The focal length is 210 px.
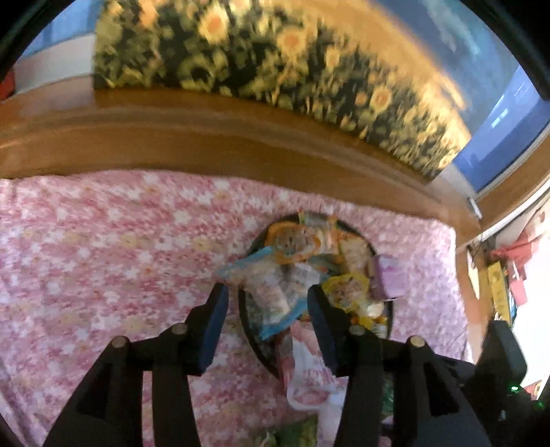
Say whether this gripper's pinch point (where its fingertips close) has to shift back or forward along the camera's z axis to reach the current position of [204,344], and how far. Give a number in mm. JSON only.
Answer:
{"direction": "back", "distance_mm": 59}

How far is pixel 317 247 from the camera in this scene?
0.180 metres

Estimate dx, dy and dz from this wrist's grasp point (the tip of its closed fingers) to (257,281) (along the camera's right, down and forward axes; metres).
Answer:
(-0.006, -0.002, 0.011)

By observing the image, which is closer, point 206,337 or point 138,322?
point 206,337

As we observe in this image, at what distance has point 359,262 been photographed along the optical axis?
0.635 ft

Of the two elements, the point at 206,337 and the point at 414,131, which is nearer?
the point at 206,337

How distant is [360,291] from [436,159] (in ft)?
0.843

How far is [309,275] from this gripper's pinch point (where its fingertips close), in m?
0.053

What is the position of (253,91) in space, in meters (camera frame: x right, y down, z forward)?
(-0.012, -0.123, 0.152)

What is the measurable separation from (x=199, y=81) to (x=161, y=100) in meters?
0.036

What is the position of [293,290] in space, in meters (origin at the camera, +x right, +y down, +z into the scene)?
(0.021, 0.043, 0.156)

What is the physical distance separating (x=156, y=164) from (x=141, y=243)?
66 mm

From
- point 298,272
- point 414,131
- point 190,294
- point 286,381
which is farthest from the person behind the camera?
point 414,131

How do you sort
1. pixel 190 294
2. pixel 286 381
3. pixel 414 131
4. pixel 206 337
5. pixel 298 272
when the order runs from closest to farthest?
pixel 206 337, pixel 286 381, pixel 190 294, pixel 298 272, pixel 414 131

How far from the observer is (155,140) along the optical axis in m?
0.134

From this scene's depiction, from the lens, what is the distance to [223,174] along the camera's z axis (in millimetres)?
178

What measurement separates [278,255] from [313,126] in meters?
0.125

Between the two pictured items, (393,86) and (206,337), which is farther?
(393,86)

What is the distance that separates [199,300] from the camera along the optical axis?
0.477 feet

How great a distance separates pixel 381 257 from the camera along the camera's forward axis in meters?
0.184

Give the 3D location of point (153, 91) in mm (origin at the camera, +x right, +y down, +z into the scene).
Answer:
(-93, -117, 125)

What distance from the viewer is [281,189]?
202 millimetres

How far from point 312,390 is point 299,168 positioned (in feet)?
0.590

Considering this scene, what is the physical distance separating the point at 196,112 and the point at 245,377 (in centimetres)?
20.2

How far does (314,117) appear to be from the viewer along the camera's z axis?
7.15 inches

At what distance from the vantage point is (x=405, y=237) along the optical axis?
270 millimetres

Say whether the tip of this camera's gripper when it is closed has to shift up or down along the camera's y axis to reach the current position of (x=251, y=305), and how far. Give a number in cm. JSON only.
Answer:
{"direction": "down", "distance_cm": 2.0}
